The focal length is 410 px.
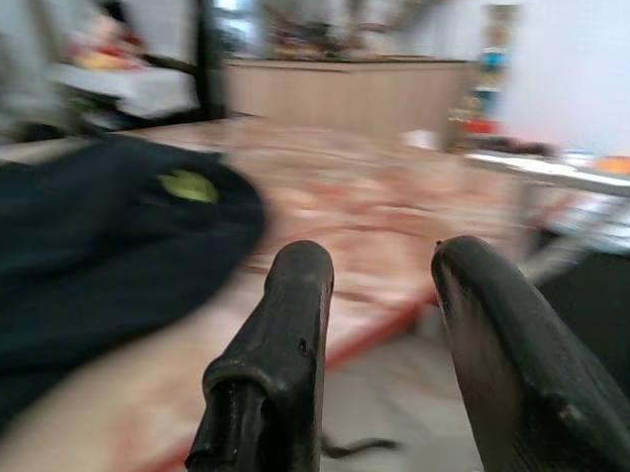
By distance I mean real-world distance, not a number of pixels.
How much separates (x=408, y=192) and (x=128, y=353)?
1.332ft

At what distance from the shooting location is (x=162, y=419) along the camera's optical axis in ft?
0.726

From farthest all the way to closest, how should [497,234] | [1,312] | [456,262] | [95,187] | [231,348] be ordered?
[497,234], [95,187], [1,312], [456,262], [231,348]

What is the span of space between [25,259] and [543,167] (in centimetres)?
41.9

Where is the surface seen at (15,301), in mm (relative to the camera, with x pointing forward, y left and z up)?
(233, 170, -37)

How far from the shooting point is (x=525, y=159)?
392 millimetres

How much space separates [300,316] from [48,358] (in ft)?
0.727

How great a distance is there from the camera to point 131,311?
0.265m

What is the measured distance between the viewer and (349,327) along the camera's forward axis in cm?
29.3

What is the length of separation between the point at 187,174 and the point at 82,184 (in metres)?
0.096

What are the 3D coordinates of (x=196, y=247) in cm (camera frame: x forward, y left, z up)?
(31.7, 9.2, -0.9)

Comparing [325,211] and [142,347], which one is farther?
[325,211]

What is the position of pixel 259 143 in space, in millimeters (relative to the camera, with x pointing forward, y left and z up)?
(830, 112, 189)

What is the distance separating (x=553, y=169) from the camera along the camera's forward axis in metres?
0.371

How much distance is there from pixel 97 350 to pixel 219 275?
10.1cm

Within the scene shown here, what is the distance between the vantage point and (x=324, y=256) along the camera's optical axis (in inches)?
3.78

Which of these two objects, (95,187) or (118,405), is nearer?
(118,405)

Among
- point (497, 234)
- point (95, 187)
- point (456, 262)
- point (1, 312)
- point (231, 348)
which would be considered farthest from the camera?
point (497, 234)

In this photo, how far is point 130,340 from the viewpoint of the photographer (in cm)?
27.6

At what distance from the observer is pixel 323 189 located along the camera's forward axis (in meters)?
0.555

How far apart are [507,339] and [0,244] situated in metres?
0.294

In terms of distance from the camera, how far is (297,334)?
0.064 metres
